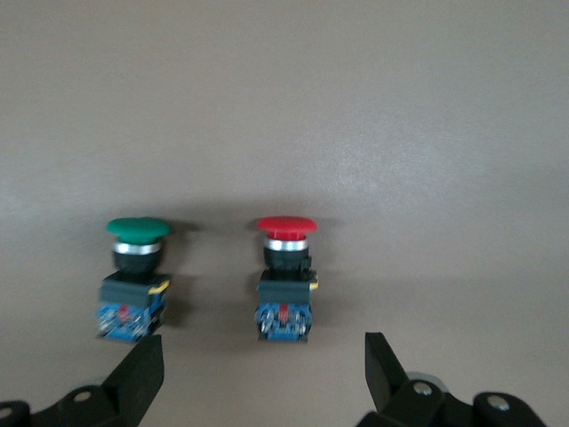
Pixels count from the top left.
**Question:** I need the distance from the fingertips to the red button seen at x=287, y=277. Answer in cm. Just the number.
**Answer:** 6.3

**Question:** What's the spacing between the jaw tips and the green-capped twin button seen at x=134, y=277 in cm? Just the number.
**Answer:** 11.3

